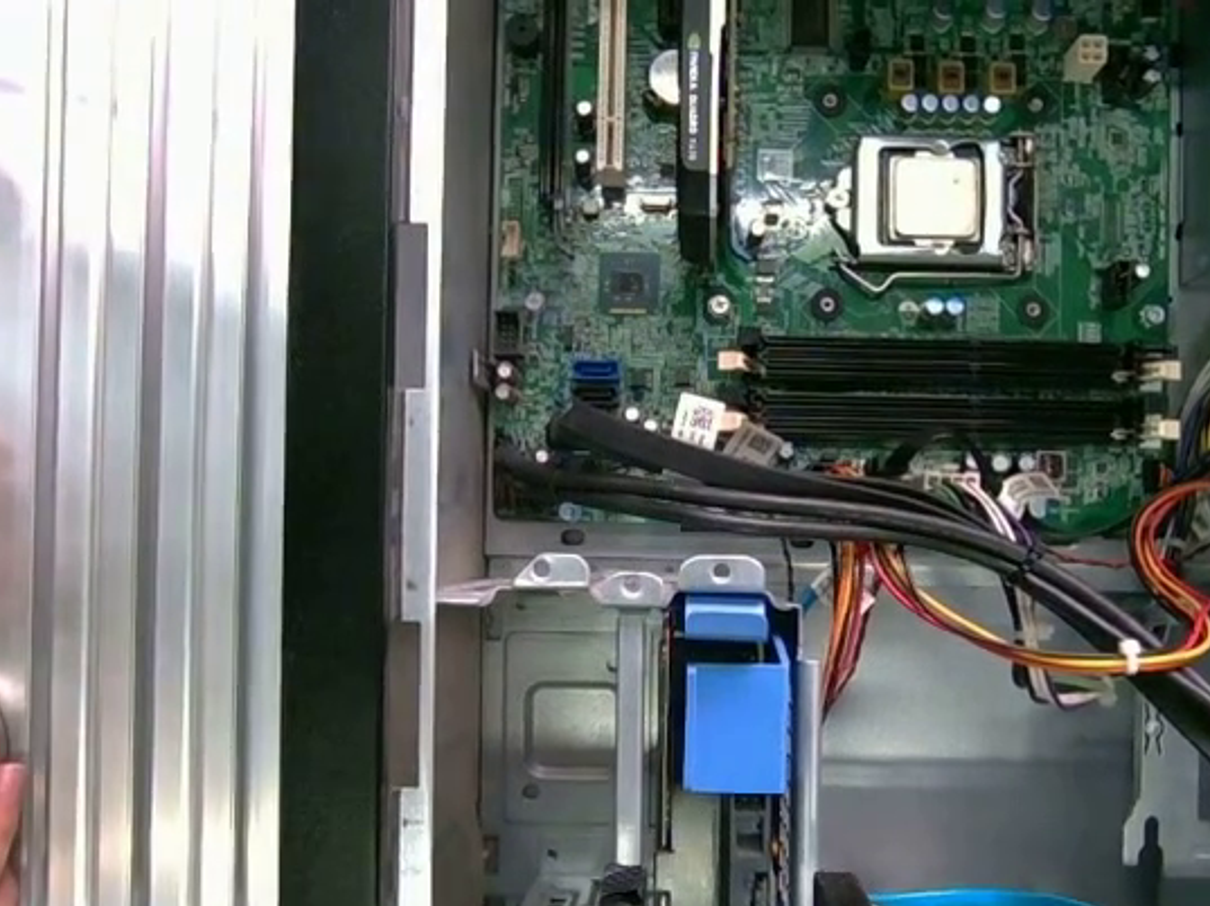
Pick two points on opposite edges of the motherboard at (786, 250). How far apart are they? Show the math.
Real size ≈ 24.4 cm
Opposite edges: (496, 238), (1169, 268)
Size in pixels = √((1169 - 496)² + (268 - 238)²) = 674 px
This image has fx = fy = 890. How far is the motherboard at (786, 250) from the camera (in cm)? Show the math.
Depth = focal length · real size / size in pixels = 890 · 24.4 / 674 = 32.2 cm
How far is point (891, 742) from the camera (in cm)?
33.4
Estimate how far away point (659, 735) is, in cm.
18.5
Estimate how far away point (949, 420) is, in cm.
31.1
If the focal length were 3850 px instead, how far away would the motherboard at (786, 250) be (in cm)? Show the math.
Depth = focal length · real size / size in pixels = 3850 · 24.4 / 674 = 139.4 cm
